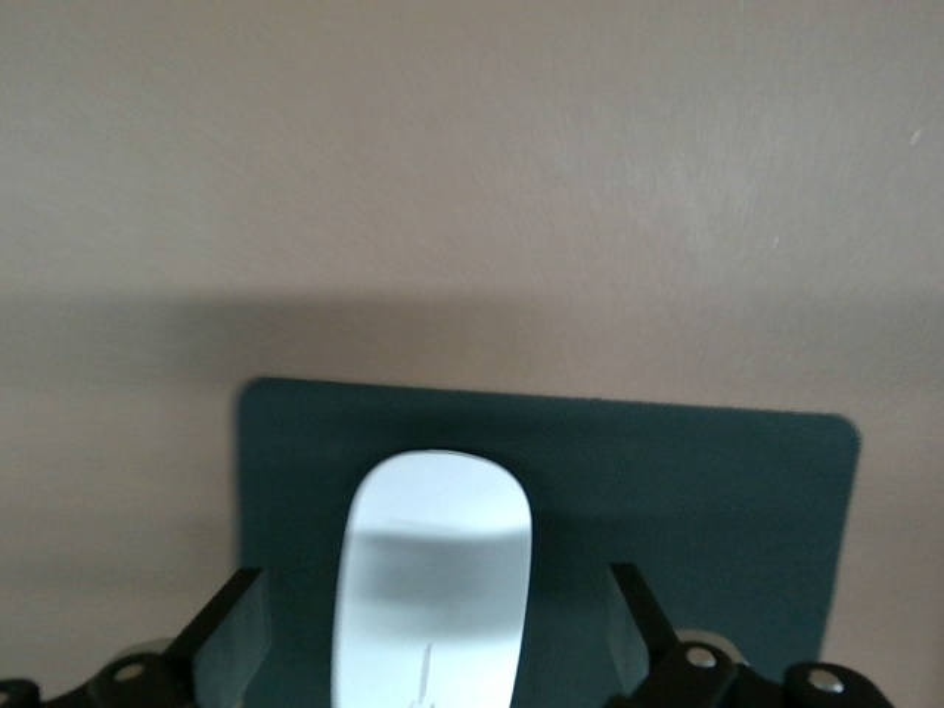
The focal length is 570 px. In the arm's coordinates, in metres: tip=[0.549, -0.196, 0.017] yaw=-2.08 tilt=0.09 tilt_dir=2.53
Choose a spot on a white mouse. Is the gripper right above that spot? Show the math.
White mouse: pixel (434, 578)
Spot straight below the gripper: (443, 551)
Gap right in the picture ≈ -0.003 m
Gap up in the picture ≈ -0.009 m
Picture right, in the arm's axes = (cos(yaw), sin(yaw)) = (cos(-2.08), sin(-2.08)) = (-0.487, -0.873)
Picture up, in the arm's axes = (-sin(yaw), cos(yaw)) = (0.873, -0.487)
Move = gap right × picture right + gap up × picture up = -0.003 × (-0.487, -0.873) + (-0.009) × (0.873, -0.487) = (-0.006, 0.007) m
Goal = tip + move = (0.549, -0.196) + (-0.006, 0.007) = (0.543, -0.189) m
Distance to move = √((-0.006)² + 0.007²) = 0.009 m
Lined up (within 0.02 m)? 0.009 < 0.02, so yes
